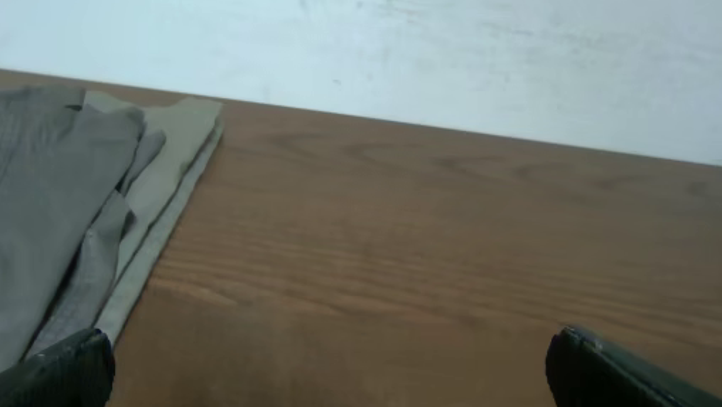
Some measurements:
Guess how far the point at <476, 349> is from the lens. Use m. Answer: approximately 0.324m
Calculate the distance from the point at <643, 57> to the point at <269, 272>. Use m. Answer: approximately 0.550m
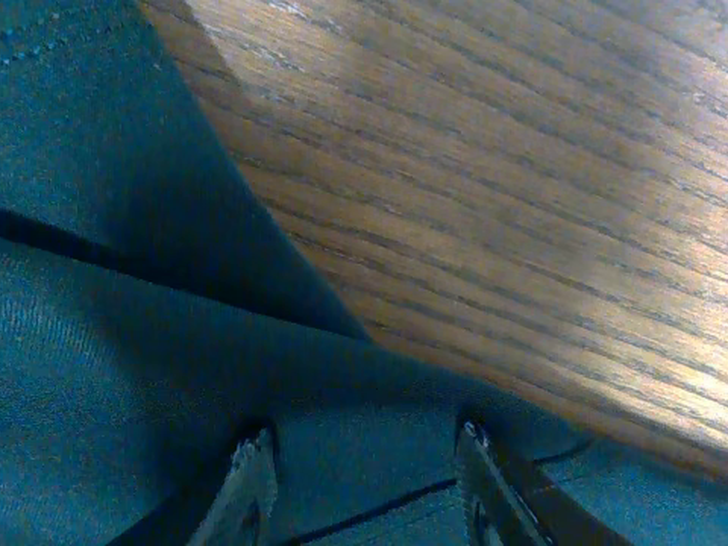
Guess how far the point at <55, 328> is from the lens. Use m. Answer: approximately 0.088m
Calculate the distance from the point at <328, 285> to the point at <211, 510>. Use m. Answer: approximately 0.045m
